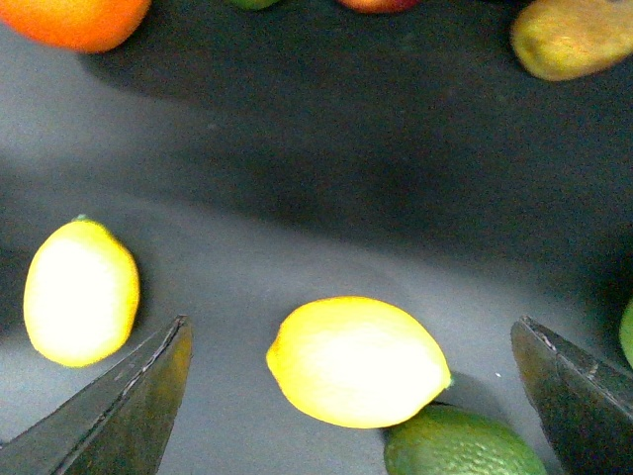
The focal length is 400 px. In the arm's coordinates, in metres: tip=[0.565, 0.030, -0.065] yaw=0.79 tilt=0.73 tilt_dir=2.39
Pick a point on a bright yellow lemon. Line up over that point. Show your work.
Bright yellow lemon: at (356, 361)
Going straight down, the gripper lands at: (334, 327)
Gap right in the picture ≈ 0.010 m
Gap up in the picture ≈ -0.016 m
Picture right, in the arm's axes = (cos(yaw), sin(yaw)) = (cos(0.79), sin(0.79)) = (0.704, 0.710)
Picture up, in the arm's axes = (-sin(yaw), cos(yaw)) = (-0.710, 0.704)
Move = gap right × picture right + gap up × picture up = 0.010 × (0.704, 0.710) + (-0.016) × (-0.710, 0.704) = (0.018, -0.004) m
Goal = tip + move = (0.565, 0.030) + (0.018, -0.004) = (0.583, 0.026) m
Distance to move = √(0.018² + (-0.004)²) = 0.018 m
Lined up before moving (within 0.02 m)? 0.018 < 0.02, so yes
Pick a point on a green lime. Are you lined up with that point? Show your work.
Green lime: at (460, 446)
Going straight down, the gripper lands at: (334, 327)
Gap right in the picture ≈ 0.063 m
Gap up in the picture ≈ -0.056 m
Picture right, in the arm's axes = (cos(yaw), sin(yaw)) = (cos(0.79), sin(0.79)) = (0.704, 0.710)
Picture up, in the arm's axes = (-sin(yaw), cos(yaw)) = (-0.710, 0.704)
Move = gap right × picture right + gap up × picture up = 0.063 × (0.704, 0.710) + (-0.056) × (-0.710, 0.704) = (0.084, 0.005) m
Goal = tip + move = (0.565, 0.030) + (0.084, 0.005) = (0.649, 0.035) m
Distance to move = √(0.084² + 0.005²) = 0.084 m
Lined up (within 0.02 m)? 0.084 ≥ 0.02, so no
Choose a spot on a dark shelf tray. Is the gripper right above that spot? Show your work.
Dark shelf tray: at (326, 189)
Going straight down, the gripper lands at: (334, 327)
Gap right in the picture ≈ -0.005 m
Gap up in the picture ≈ 0.084 m
Picture right, in the arm's axes = (cos(yaw), sin(yaw)) = (cos(0.79), sin(0.79)) = (0.704, 0.710)
Picture up, in the arm's axes = (-sin(yaw), cos(yaw)) = (-0.710, 0.704)
Move = gap right × picture right + gap up × picture up = -0.005 × (0.704, 0.710) + 0.084 × (-0.710, 0.704) = (-0.063, 0.056) m
Goal = tip + move = (0.565, 0.030) + (-0.063, 0.056) = (0.502, 0.086) m
Distance to move = √((-0.063)² + 0.056²) = 0.084 m
Lined up (within 0.02 m)? 0.084 ≥ 0.02, so no
